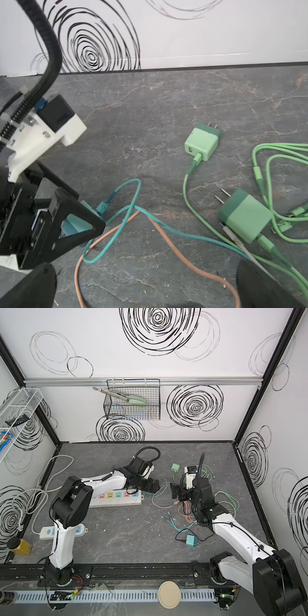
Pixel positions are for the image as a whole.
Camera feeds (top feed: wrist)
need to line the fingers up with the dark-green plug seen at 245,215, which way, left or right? right
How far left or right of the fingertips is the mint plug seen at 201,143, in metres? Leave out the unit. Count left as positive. -0.082
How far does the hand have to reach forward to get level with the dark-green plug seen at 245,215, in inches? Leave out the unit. 4.4
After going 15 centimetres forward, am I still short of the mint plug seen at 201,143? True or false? True
